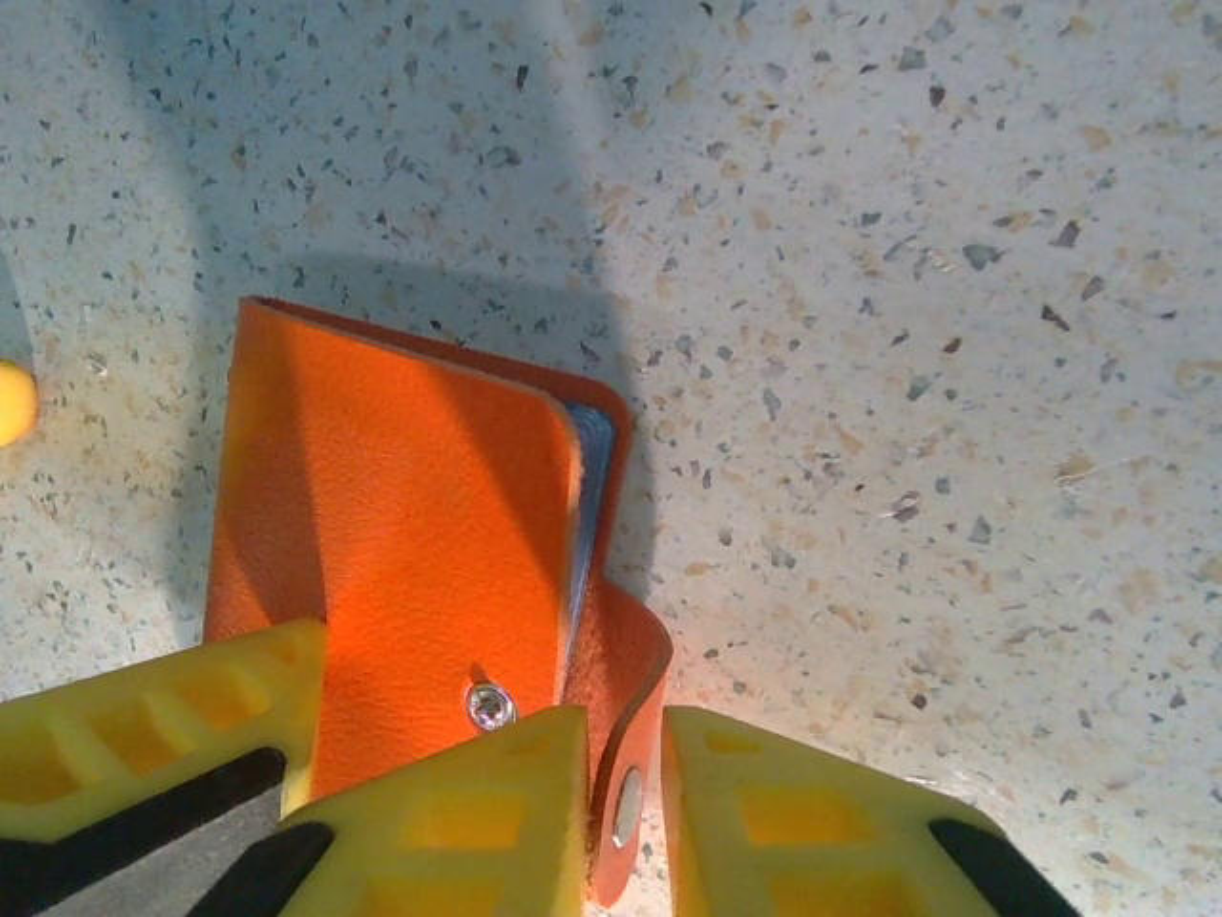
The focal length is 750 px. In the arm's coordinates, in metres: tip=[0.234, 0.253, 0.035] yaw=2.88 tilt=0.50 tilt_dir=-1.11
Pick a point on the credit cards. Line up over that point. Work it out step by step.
Credit cards: at (590, 488)
Spot straight below the gripper: (649, 712)
Gap right in the image ≈ -0.010 m
Gap up in the image ≈ 0.029 m
Image right, in the arm's axes = (cos(yaw), sin(yaw)) = (cos(2.88), sin(2.88)) = (-0.966, 0.259)
Image up, in the arm's axes = (-sin(yaw), cos(yaw)) = (-0.259, -0.966)
Move = gap right * image right + gap up * image up = -0.010 * (-0.966, 0.259) + 0.029 * (-0.259, -0.966) = (0.002, -0.031) m
Target = tip + move = (0.234, 0.253) + (0.002, -0.031) = (0.236, 0.222) m
Length of the move = sqrt(0.002^2 + (-0.031)^2) = 0.031 m
Lined up before the move (within 0.02 m)? 0.031 >= 0.02, so no
